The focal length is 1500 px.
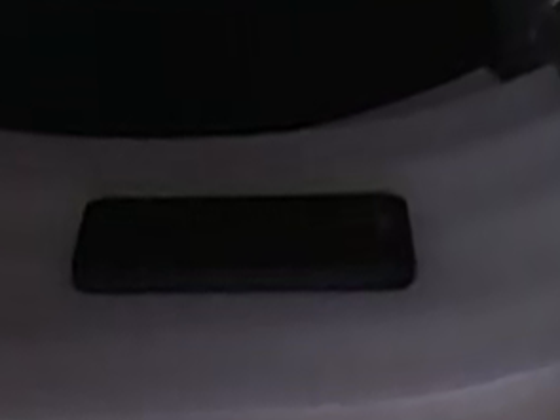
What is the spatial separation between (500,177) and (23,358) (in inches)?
10.00

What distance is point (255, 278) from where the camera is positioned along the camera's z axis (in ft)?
2.205

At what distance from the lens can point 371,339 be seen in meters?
0.630

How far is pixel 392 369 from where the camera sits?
61.2 centimetres

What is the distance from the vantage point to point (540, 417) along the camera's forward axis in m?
0.574

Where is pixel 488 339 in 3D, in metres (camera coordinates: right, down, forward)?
(0.086, 0.053, 0.618)

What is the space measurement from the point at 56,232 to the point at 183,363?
118 millimetres

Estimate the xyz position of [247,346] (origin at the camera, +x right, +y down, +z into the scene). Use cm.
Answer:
(-1.4, 5.8, 63.4)

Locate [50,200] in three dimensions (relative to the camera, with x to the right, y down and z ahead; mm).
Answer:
(-112, -5, 731)

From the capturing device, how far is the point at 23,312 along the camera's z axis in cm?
66.6

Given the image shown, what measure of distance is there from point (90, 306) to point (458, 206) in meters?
0.188

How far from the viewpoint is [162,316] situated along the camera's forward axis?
657 mm

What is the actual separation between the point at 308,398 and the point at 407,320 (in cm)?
6.2

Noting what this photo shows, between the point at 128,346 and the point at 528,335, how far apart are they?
16.7 cm

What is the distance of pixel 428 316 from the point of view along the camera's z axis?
2.077 ft

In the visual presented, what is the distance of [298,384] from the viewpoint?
0.611 m

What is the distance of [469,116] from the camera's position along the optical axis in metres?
0.800
